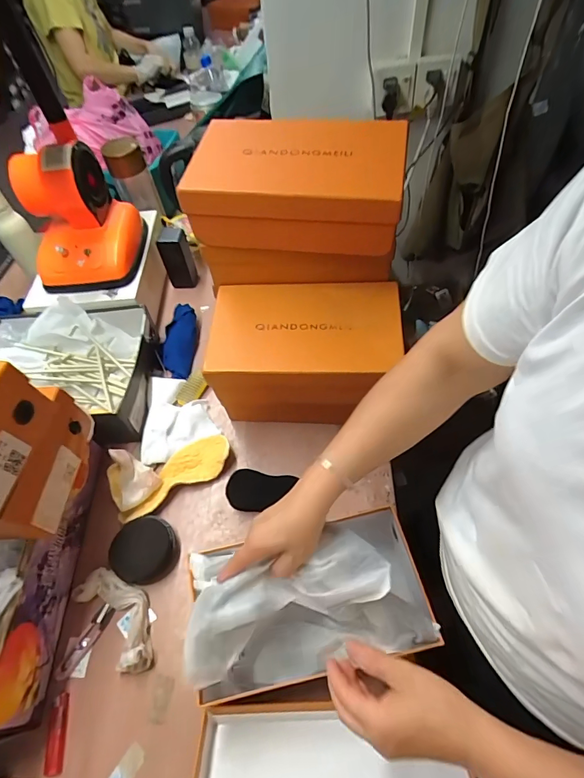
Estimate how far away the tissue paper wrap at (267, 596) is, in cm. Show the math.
Edges: (184, 669), (389, 563)
Actual size ~ 25.3 cm
Size in pixels = sqrt((389 - 184)**2 + (669 - 563)**2) = 231 px
Focal length ~ 410 px
Distance from the camera = focal length * actual size / size in pixels = 410 * 25.3 / 231 = 44.9 cm
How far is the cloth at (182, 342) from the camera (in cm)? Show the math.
Edges: (188, 304), (173, 378)
Actual size ~ 15.6 cm
Size in pixels = sqrt((188 - 173)**2 + (378 - 304)**2) = 76 px
Distance from the camera = focal length * actual size / size in pixels = 410 * 15.6 / 76 = 84.2 cm
